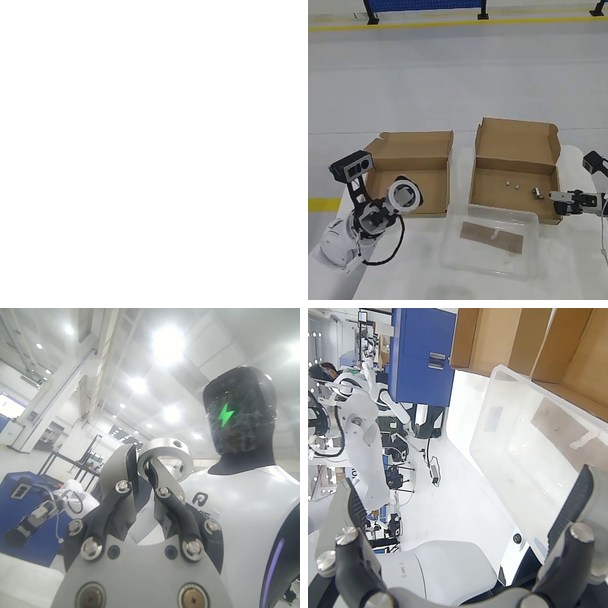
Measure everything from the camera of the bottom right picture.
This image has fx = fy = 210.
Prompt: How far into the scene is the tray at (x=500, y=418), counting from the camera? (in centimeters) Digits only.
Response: 46

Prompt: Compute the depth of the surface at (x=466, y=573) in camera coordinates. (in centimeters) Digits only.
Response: 49

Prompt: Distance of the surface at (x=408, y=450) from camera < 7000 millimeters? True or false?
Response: true

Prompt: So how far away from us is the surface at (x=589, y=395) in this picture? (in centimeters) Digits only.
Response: 33

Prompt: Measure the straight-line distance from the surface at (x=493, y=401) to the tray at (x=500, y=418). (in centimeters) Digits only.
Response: 4

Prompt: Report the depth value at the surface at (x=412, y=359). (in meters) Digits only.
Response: 1.39

